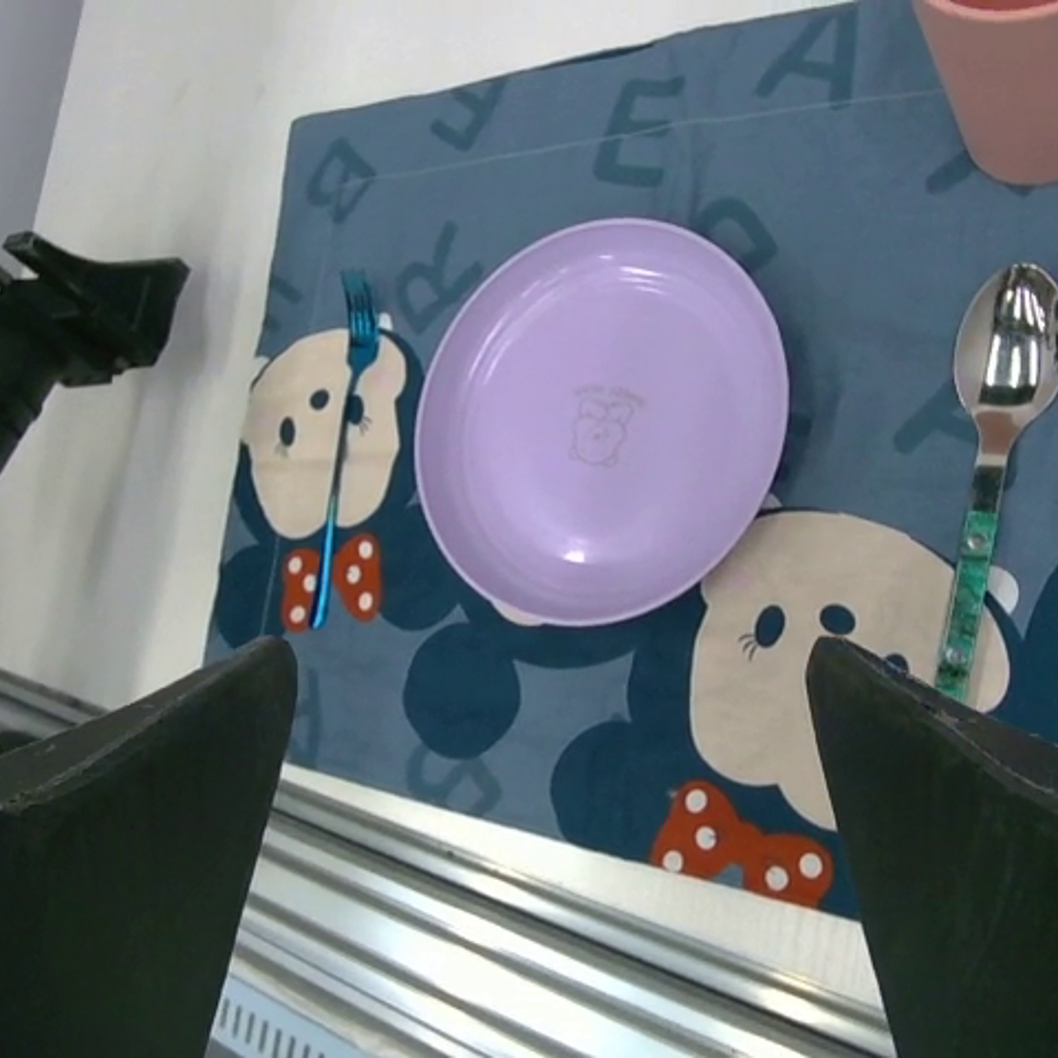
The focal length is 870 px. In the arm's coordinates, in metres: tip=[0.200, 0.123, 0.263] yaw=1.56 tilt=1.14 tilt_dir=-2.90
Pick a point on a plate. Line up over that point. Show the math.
Plate: at (602, 419)
Going straight down, the gripper lands at: (835, 689)
Gap right in the picture ≈ -0.105 m
Gap up in the picture ≈ 0.134 m
Picture right, in the arm's axes = (cos(yaw), sin(yaw)) = (cos(1.56), sin(1.56)) = (0.011, 1.000)
Picture up, in the arm's axes = (-sin(yaw), cos(yaw)) = (-1.000, 0.011)
Move = gap right × picture right + gap up × picture up = -0.105 × (0.011, 1.000) + 0.134 × (-1.000, 0.011) = (-0.135, -0.104) m
Target = tip + move = (0.200, 0.123) + (-0.135, -0.104) = (0.065, 0.019) m
Distance to move = √((-0.135)² + (-0.104)²) = 0.170 m
Lined up already (within 0.02 m)? 0.170 ≥ 0.02, so no
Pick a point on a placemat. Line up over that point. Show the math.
Placemat: at (646, 739)
Going straight down, the gripper lands at: (835, 689)
Gap right in the picture ≈ -0.087 m
Gap up in the picture ≈ -0.023 m
Picture right, in the arm's axes = (cos(yaw), sin(yaw)) = (cos(1.56), sin(1.56)) = (0.011, 1.000)
Picture up, in the arm's axes = (-sin(yaw), cos(yaw)) = (-1.000, 0.011)
Move = gap right × picture right + gap up × picture up = -0.087 × (0.011, 1.000) + (-0.023) × (-1.000, 0.011) = (0.022, -0.087) m
Target = tip + move = (0.200, 0.123) + (0.022, -0.087) = (0.222, 0.036) m
Distance to move = √(0.022² + (-0.087)²) = 0.090 m
Lined up already (within 0.02 m)? 0.090 ≥ 0.02, so no
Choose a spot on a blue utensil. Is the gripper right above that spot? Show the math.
Blue utensil: at (362, 325)
Going straight down, the gripper lands at: (835, 689)
Gap right in the picture ≈ -0.267 m
Gap up in the picture ≈ 0.220 m
Picture right, in the arm's axes = (cos(yaw), sin(yaw)) = (cos(1.56), sin(1.56)) = (0.011, 1.000)
Picture up, in the arm's axes = (-sin(yaw), cos(yaw)) = (-1.000, 0.011)
Move = gap right × picture right + gap up × picture up = -0.267 × (0.011, 1.000) + 0.220 × (-1.000, 0.011) = (-0.223, -0.265) m
Target = tip + move = (0.200, 0.123) + (-0.223, -0.265) = (-0.023, -0.142) m
Distance to move = √((-0.223)² + (-0.265)²) = 0.346 m
Lined up (within 0.02 m)? 0.346 ≥ 0.02, so no
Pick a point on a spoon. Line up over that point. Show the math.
Spoon: at (1015, 336)
Going straight down, the gripper lands at: (835, 689)
Gap right in the picture ≈ 0.082 m
Gap up in the picture ≈ 0.132 m
Picture right, in the arm's axes = (cos(yaw), sin(yaw)) = (cos(1.56), sin(1.56)) = (0.011, 1.000)
Picture up, in the arm's axes = (-sin(yaw), cos(yaw)) = (-1.000, 0.011)
Move = gap right × picture right + gap up × picture up = 0.082 × (0.011, 1.000) + 0.132 × (-1.000, 0.011) = (-0.131, 0.083) m
Target = tip + move = (0.200, 0.123) + (-0.131, 0.083) = (0.069, 0.206) m
Distance to move = √((-0.131)² + 0.083²) = 0.155 m
Lined up already (within 0.02 m)? 0.155 ≥ 0.02, so no
